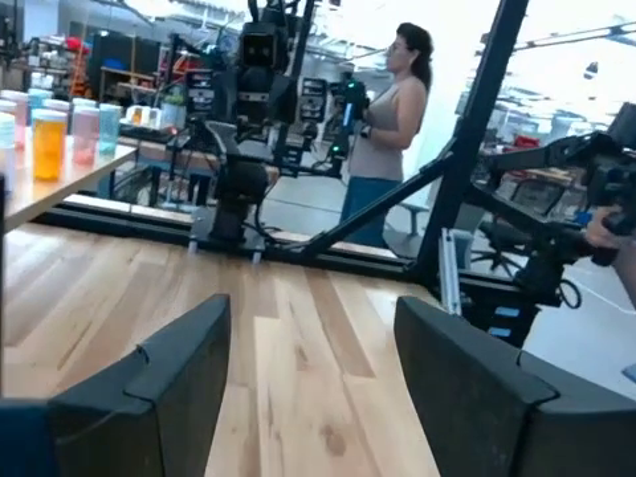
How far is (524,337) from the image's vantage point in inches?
34.72

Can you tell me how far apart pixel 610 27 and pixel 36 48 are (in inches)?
172.79

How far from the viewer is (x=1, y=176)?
261 millimetres

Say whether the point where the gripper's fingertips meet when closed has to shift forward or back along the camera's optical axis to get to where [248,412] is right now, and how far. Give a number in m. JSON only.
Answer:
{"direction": "forward", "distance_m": 0.272}

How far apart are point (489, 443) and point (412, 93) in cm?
206.9

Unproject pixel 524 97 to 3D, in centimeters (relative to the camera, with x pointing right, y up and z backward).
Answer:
(172.1, 118.4, -374.5)

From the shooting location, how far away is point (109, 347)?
0.415 meters

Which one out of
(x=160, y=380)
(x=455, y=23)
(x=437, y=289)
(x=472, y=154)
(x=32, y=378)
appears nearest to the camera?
(x=160, y=380)

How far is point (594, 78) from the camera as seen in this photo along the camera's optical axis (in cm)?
358.3

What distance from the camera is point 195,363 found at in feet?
0.234

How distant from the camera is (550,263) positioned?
85.5 centimetres

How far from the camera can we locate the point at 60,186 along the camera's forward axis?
15.04 inches

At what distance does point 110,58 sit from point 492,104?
282.3cm

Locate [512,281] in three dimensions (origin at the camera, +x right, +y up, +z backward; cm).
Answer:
(38.9, -8.7, -89.6)

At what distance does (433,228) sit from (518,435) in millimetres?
749

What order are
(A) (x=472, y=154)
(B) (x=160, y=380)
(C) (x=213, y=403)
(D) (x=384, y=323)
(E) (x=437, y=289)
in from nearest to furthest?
(B) (x=160, y=380), (C) (x=213, y=403), (D) (x=384, y=323), (A) (x=472, y=154), (E) (x=437, y=289)

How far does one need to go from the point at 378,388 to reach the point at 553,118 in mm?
3917

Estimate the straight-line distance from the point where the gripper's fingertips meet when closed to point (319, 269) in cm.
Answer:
66.7

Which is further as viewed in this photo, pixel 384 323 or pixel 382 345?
pixel 384 323

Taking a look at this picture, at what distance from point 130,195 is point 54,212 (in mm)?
1604

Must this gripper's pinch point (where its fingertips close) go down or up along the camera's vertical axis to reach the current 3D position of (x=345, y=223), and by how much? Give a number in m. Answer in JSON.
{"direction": "up", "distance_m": 0.046}

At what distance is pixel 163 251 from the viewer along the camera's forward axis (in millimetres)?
681

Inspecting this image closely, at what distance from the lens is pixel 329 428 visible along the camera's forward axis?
0.389 meters

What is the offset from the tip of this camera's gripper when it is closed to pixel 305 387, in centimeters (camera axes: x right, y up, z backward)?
(-1.4, -13.2, -32.8)

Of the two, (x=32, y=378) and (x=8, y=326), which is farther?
(x=8, y=326)

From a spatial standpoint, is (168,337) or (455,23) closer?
(168,337)

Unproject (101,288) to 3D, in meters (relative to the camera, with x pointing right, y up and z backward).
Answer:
(-0.275, -0.063, -0.521)
